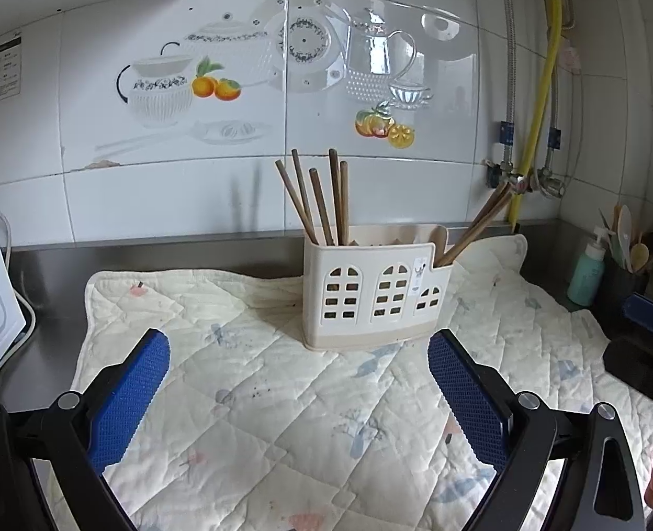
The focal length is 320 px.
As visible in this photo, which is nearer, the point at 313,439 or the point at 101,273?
the point at 313,439

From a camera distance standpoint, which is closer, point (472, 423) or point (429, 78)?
point (472, 423)

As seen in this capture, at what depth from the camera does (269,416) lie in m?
0.297

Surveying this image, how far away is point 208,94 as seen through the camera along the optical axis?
0.353 meters

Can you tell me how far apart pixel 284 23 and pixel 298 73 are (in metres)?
0.076

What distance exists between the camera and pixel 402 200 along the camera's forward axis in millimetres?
499

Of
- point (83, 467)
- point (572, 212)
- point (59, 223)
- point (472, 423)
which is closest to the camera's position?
point (83, 467)

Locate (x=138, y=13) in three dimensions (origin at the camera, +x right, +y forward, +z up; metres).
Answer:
(-0.240, 0.270, 0.327)

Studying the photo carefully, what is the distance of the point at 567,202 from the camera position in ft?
1.976

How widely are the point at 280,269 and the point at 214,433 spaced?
0.253m

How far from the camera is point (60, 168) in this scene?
1.070ft

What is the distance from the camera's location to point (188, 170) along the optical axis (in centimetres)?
39.0

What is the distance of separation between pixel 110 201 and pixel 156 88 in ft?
0.560

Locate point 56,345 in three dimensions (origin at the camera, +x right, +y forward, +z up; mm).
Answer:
(-390, 339, -129)

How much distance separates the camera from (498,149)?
0.509 metres

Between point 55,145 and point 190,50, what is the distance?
0.237m

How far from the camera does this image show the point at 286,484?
0.228 metres

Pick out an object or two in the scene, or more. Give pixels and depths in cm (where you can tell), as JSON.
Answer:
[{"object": "yellow hose", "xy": [539, 111], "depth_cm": 44.3}, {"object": "pale quilted mat", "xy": [274, 426], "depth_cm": 28.7}, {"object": "teal bottle", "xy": [585, 274]}, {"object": "steel bench", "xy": [50, 347], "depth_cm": 33.2}]
